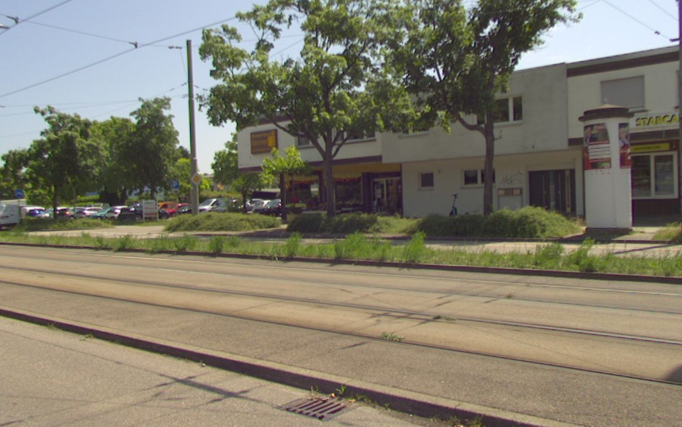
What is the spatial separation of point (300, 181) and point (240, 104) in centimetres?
1348

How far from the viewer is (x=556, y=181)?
99.6 ft

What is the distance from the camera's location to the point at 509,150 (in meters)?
29.2

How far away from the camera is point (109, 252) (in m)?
19.3

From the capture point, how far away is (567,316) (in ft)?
24.0

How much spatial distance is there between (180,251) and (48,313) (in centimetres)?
870

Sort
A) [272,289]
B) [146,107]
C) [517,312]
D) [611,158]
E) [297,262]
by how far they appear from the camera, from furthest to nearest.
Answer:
[146,107] → [611,158] → [297,262] → [272,289] → [517,312]

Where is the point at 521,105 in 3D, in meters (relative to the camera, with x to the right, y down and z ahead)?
(8.47, -4.94, 28.81)

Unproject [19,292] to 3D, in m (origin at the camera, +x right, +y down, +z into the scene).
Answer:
(-6.01, 1.43, 11.03)

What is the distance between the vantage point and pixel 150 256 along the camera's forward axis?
17.7 meters

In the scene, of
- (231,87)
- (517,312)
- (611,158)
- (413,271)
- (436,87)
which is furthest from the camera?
(231,87)

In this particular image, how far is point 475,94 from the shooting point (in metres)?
22.6

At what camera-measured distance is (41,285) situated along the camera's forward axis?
1194cm

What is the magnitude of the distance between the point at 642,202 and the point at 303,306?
23.7 m

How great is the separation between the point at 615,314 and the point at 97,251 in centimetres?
1685

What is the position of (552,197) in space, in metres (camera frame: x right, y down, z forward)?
(10.47, -0.77, 30.55)

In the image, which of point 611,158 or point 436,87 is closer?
point 611,158

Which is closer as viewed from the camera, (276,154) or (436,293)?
(436,293)

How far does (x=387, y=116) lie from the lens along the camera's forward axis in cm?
2869

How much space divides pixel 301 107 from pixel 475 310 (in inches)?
749

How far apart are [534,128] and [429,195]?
760cm

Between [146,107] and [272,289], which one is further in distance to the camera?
[146,107]

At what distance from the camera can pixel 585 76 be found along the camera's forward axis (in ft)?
88.7
